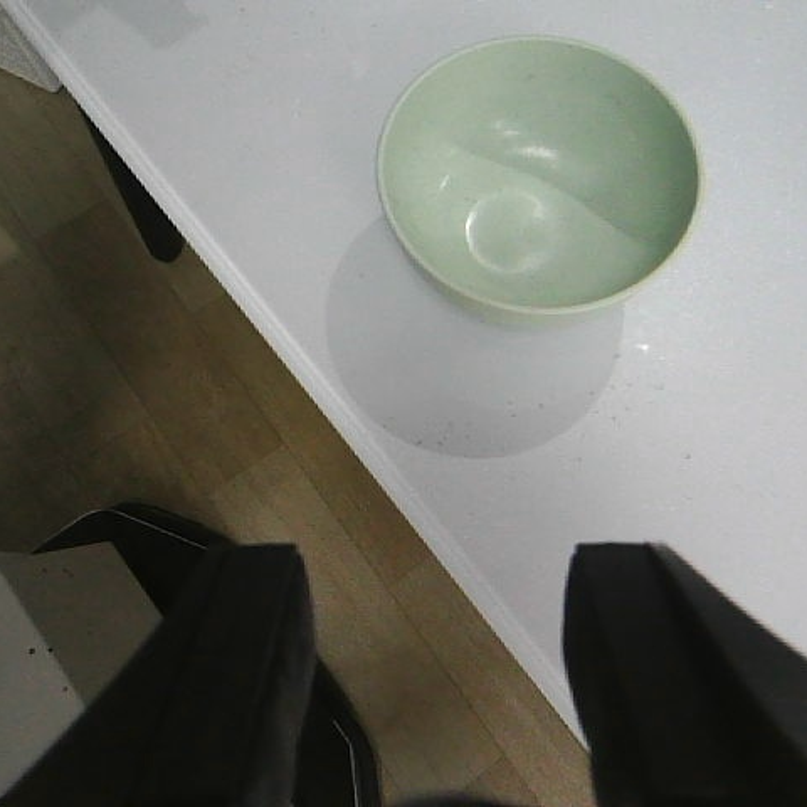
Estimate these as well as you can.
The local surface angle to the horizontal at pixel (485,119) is 61°.
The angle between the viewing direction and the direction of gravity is 19°.
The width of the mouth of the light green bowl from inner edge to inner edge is 122mm.
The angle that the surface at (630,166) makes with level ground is 57°.
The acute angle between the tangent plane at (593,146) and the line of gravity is 35°.
